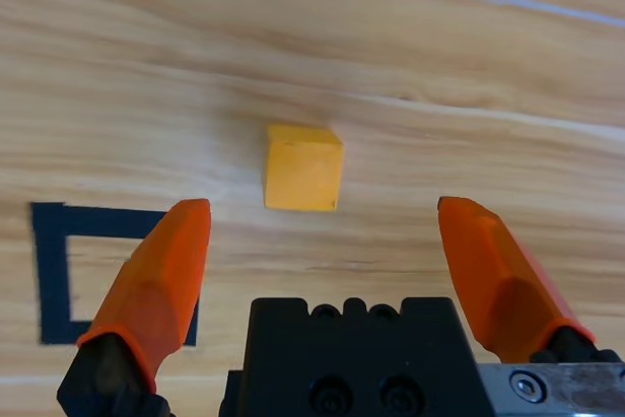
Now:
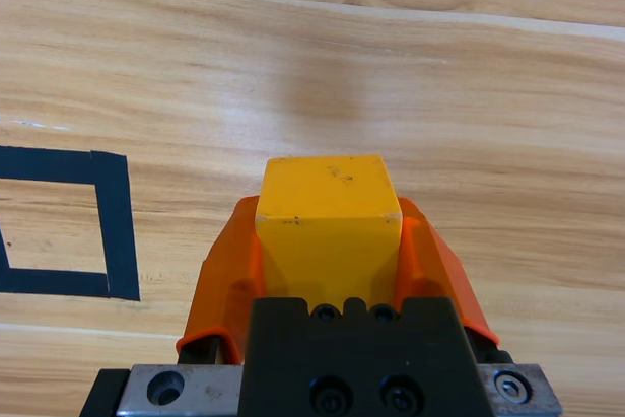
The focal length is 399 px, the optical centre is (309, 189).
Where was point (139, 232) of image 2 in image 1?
[206, 282]
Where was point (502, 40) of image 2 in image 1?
[508, 129]
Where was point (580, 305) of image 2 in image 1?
hidden
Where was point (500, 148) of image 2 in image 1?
[503, 208]
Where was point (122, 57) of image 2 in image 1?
[215, 133]
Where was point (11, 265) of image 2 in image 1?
[73, 317]
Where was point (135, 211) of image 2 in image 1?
[206, 263]
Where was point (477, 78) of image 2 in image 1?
[489, 156]
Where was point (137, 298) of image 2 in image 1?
[193, 343]
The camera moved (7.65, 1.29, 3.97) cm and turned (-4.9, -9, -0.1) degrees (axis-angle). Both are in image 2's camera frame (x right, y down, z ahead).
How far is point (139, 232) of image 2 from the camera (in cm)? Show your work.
Match in image 1: (206, 282)
Lens distortion: small
Without the rotation = (206, 282) rotated by (4.9, 9, 0.1) degrees = (272, 244)
Shift in x = 272 - 139 = 133 px
Pixels from centre = 272 - 309 = -37 px
Depth = (focal length × move right - pixels from centre × move ahead) / shift = (399 × 7.65 - (-37) × 3.97) / 133 = (3052.35 - (-146.89)) / 133 = 3199.24 / 133 = 24.1 cm
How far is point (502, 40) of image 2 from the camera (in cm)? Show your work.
Match in image 1: (508, 129)
Lens distortion: small
Without the rotation = (508, 129) rotated by (4.9, 9, 0.1) degrees = (599, 86)
Shift in x = 599 - 502 = 97 px
Pixels from centre = 599 - 309 = 290 px
Depth = (focal length × move right - pixels from centre × move ahead) / shift = (399 × 7.65 - 290 × 3.97) / 97 = (3052.35 - 1151.3) / 97 = 1901.05 / 97 = 19.6 cm
